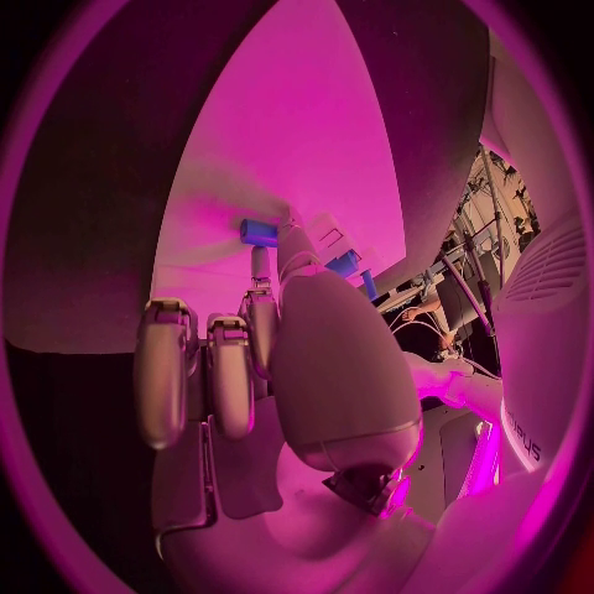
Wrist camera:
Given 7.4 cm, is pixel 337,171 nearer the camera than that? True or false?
False
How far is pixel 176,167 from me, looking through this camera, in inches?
Estimated at 2.5 in.
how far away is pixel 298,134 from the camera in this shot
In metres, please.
The camera is 0.072 m from pixel 298,134.
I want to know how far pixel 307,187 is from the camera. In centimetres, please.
Estimated at 10.5 cm.
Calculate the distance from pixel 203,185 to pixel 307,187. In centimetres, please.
That's roughly 6.7 cm.
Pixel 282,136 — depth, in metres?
Maybe 0.071 m.
